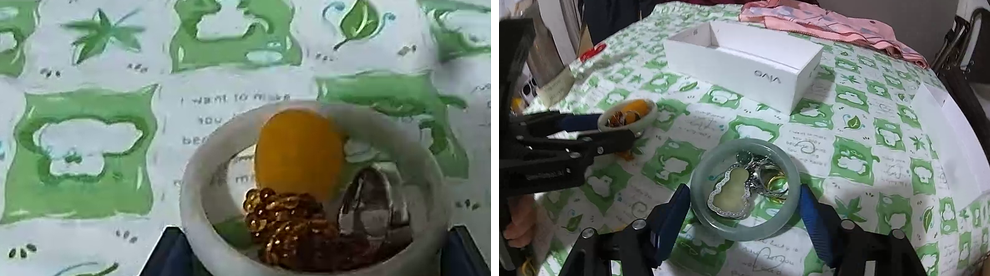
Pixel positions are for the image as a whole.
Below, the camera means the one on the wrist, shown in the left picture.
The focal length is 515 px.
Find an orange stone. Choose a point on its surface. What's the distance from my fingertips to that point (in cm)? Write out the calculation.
Where the fingertips would meet: pixel (317, 241), depth ~ 13.1 cm
Orange stone: pixel (300, 155), depth ~ 12.3 cm
Forward = object depth - fingertip depth = 12.3 - 13.1 = -0.8 cm
Right of the fingertips ~ -0.4 cm
Down from the fingertips ~ -2.3 cm
Distance = sqrt(forward**2 + right**2 + down**2) = sqrt((-0.8)**2 + (-0.4)**2 + (-2.3)**2) = 2.5 cm
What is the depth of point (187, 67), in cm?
16.2
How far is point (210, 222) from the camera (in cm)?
12.7
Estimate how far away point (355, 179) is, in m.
0.127
